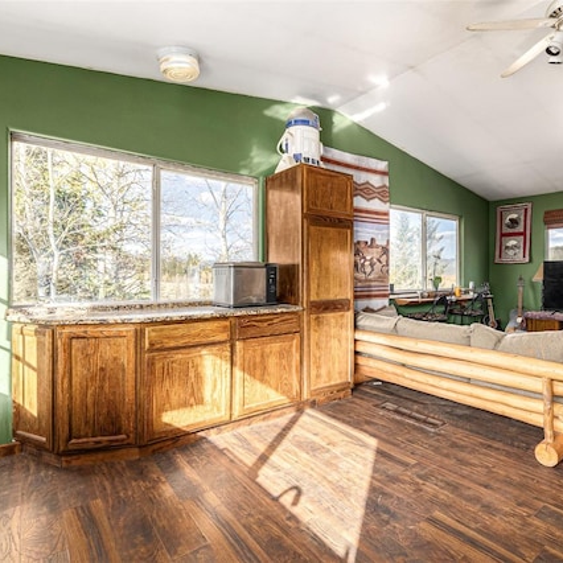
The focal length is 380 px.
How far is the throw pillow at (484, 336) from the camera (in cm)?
300.8
